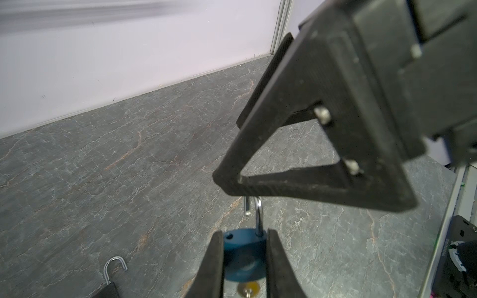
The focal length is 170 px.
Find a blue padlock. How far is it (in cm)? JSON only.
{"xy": [242, 257], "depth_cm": 7.5}
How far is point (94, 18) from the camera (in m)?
0.37
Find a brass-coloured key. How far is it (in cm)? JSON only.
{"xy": [251, 286], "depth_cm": 6.0}
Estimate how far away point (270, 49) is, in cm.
77.9
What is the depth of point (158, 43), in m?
0.48
